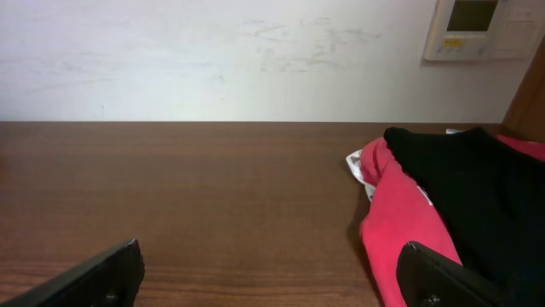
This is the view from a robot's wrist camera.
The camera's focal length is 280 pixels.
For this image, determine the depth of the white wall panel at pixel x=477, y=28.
About 53.5cm
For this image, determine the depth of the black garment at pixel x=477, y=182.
About 40.0cm
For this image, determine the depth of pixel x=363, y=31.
About 54.2cm
